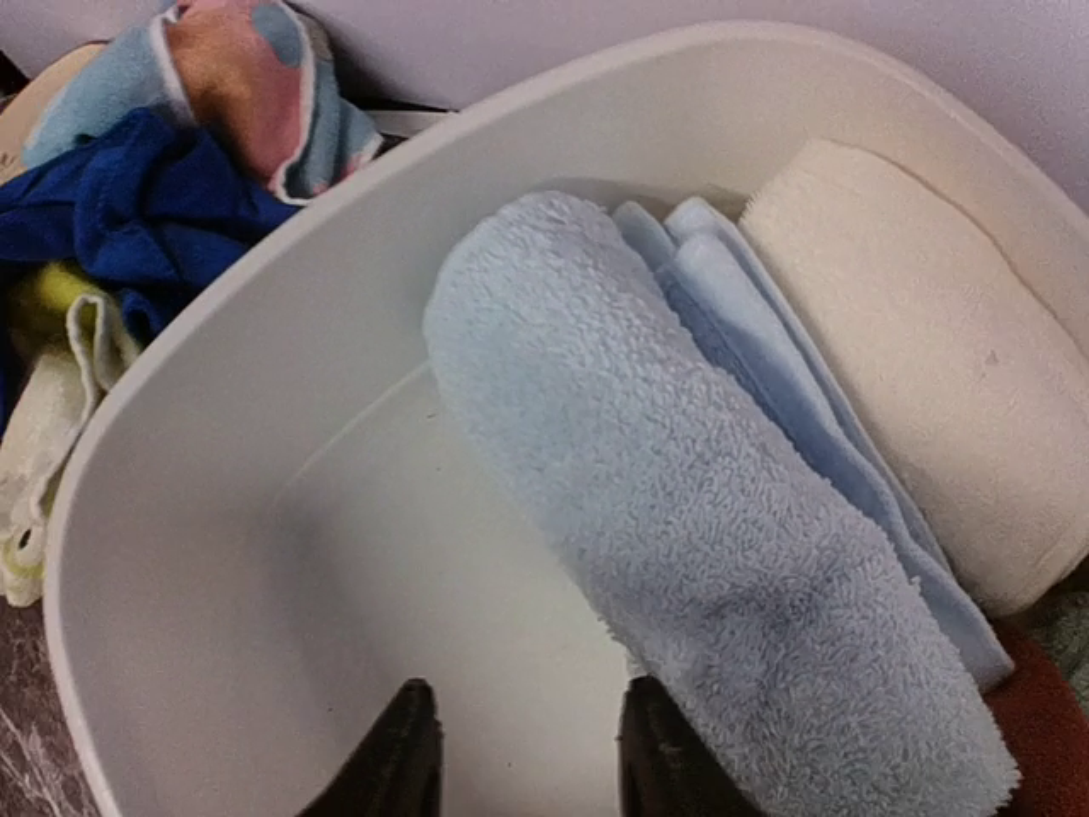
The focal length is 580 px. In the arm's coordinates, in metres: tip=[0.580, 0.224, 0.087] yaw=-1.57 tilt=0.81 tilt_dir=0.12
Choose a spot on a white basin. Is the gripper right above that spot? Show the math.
White basin: pixel (281, 543)
Where the gripper would land: (559, 672)
Gap right in the picture ~ -0.085 m
Gap up in the picture ~ 0.036 m
Picture right, in the arm's axes = (cos(yaw), sin(yaw)) = (cos(-1.57), sin(-1.57)) = (0.001, -1.000)
Picture up, in the arm's axes = (-sin(yaw), cos(yaw)) = (1.000, 0.001)
Move = gap right * picture right + gap up * picture up = -0.085 * (0.001, -1.000) + 0.036 * (1.000, 0.001) = (0.036, 0.085) m
Goal = tip + move = (0.580, 0.224) + (0.036, 0.085) = (0.616, 0.309) m
Length of the move = sqrt(0.036**2 + 0.085**2) = 0.092 m
Lined up (within 0.02 m)? 0.092 >= 0.02, so no
